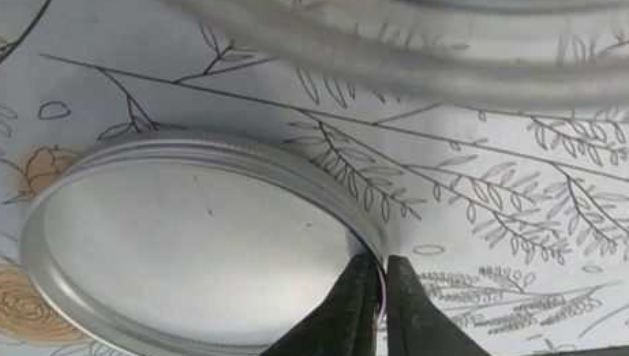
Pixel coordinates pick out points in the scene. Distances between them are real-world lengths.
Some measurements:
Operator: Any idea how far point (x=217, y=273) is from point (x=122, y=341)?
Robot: 4.0 centimetres.
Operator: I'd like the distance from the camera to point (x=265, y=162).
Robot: 12.7 centimetres.
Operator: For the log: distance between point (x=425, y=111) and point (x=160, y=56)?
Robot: 5.3 centimetres.
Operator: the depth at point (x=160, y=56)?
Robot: 11.6 centimetres.
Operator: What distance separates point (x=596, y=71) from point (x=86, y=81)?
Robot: 10.0 centimetres.
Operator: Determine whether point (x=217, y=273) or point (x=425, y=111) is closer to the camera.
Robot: Point (x=425, y=111).
